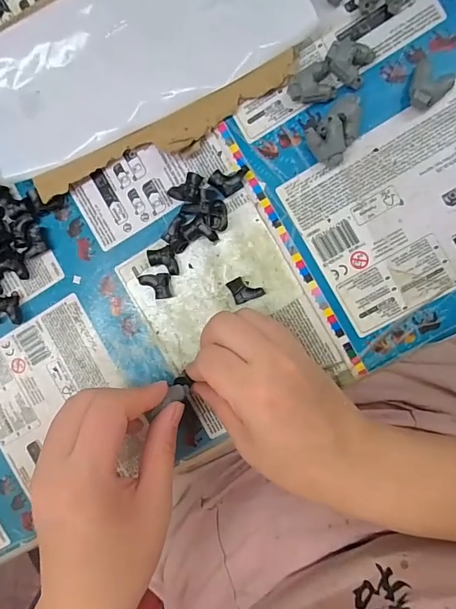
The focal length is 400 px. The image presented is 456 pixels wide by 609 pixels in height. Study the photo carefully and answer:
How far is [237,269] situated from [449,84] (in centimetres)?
16.0

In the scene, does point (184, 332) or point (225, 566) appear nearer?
point (184, 332)

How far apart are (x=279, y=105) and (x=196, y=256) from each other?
10.8 cm

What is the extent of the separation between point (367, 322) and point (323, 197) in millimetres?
83

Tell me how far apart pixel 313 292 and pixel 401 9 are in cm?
17.4

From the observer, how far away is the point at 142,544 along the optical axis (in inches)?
7.83

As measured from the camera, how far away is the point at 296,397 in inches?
7.98

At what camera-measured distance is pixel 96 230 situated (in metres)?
0.270

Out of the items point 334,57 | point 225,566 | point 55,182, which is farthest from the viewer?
point 225,566

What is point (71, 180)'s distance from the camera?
26.0 cm

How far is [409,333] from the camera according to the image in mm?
247

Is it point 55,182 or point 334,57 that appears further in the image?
point 55,182

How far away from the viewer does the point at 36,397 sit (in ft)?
0.939

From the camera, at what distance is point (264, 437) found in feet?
0.661

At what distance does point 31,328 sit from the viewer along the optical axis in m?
0.282

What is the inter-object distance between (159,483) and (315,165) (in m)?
0.207

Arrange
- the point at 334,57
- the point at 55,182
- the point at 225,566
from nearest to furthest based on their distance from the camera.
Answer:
the point at 334,57 → the point at 55,182 → the point at 225,566

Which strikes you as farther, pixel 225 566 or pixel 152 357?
pixel 225 566

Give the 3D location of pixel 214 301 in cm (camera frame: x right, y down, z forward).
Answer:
(-0.9, -0.2, 26.3)

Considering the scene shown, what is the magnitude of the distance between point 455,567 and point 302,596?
0.091m

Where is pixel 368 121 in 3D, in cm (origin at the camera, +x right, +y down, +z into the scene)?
(8.5, -11.0, 24.2)

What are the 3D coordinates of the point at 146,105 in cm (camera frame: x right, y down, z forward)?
(-5.2, -12.7, 25.4)

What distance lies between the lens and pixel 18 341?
11.21 inches
